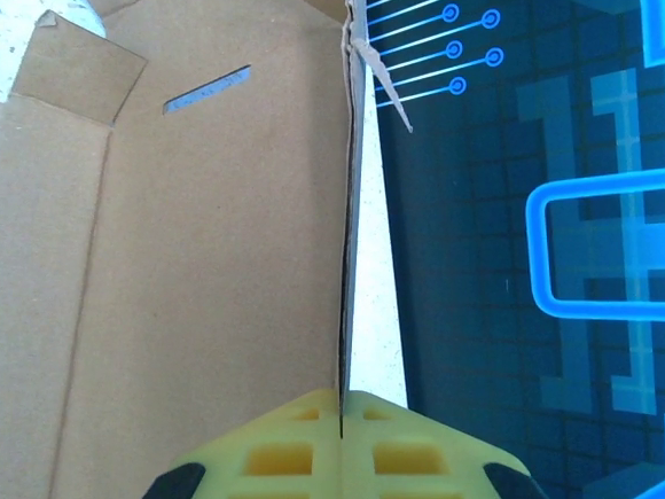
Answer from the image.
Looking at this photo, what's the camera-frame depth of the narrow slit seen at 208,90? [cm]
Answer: The camera sees the narrow slit seen at 208,90 at a depth of 18.2 centimetres.
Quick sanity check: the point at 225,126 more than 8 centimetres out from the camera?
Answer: Yes.
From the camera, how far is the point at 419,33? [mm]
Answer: Seen from the camera, the point at 419,33 lies at a depth of 476 millimetres.
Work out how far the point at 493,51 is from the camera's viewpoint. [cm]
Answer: The range from the camera to the point at 493,51 is 43.7 centimetres.
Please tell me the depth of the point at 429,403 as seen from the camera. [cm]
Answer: The point at 429,403 has a depth from the camera of 53.1 centimetres.
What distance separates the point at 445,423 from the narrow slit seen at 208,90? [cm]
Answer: Measured in 3D, the distance from the point at 445,423 to the narrow slit seen at 208,90 is 47.1 centimetres.
